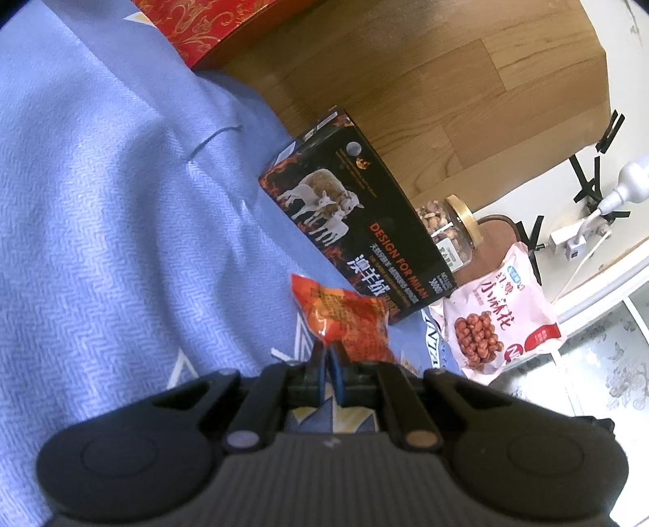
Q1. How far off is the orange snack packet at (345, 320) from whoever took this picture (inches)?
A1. I'd estimate 6.6 in.

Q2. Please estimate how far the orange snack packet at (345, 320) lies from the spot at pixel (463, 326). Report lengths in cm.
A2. approx 43.1 cm

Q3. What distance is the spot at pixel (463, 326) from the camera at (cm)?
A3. Somewhere near 52.2 cm.

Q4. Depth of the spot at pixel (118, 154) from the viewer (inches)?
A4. Estimated at 3.9 in.

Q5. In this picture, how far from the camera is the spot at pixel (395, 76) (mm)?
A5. It's 325 mm away.

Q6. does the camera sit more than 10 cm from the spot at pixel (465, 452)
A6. no

